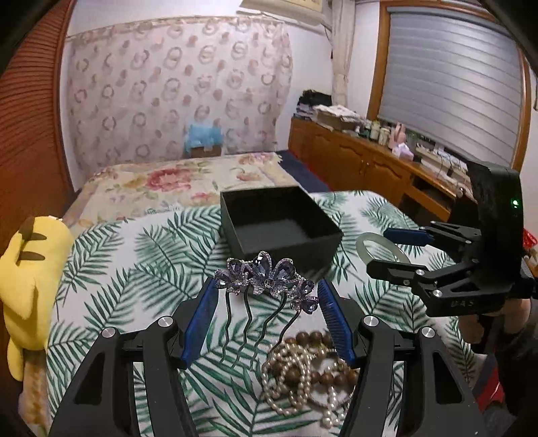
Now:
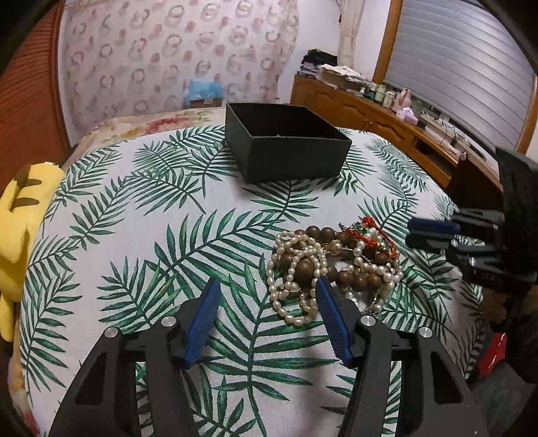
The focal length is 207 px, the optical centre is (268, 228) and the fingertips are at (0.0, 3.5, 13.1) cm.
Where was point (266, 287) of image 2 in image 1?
[261, 387]
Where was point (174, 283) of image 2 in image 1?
[186, 383]
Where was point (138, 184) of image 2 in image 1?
[142, 280]
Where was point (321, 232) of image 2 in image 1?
[310, 336]
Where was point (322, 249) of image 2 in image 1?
[309, 355]
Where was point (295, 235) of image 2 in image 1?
[286, 345]
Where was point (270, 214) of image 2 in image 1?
[265, 318]
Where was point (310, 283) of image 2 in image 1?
[297, 386]
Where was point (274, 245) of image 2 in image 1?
[267, 352]
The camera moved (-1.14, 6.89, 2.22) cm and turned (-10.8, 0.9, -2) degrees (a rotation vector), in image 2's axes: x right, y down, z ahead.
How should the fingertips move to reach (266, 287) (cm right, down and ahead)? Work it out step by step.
Match in image 1: (261, 387)
Lens distortion: too large to triangulate
Estimated depth ≈ 14.7 cm
Right of the camera = (x − centre x) × depth ÷ focal length = (266 − 268) × 14.7 ÷ 207 = -0.1 cm
Down from the camera = (y − centre y) × depth ÷ focal length = (287 − 228) × 14.7 ÷ 207 = 4.2 cm
Offset = (right, down, depth) − fingertips = (-0.1, 4.2, 14.7) − (0.0, 3.5, 13.1) = (-0.1, 0.7, 1.6) cm
Between the fingers? maybe
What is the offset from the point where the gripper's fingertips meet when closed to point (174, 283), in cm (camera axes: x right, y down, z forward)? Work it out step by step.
Match in image 1: (186, 383)
Lens distortion: too large to triangulate
Estimated depth ≈ 13.6 cm
Right of the camera ≈ -6.8 cm
Down from the camera ≈ 4.0 cm
Offset = (right, down, depth) − fingertips = (-6.8, 4.0, 13.6) − (0.0, 3.5, 13.1) = (-6.8, 0.5, 0.5) cm
Between the fingers? no
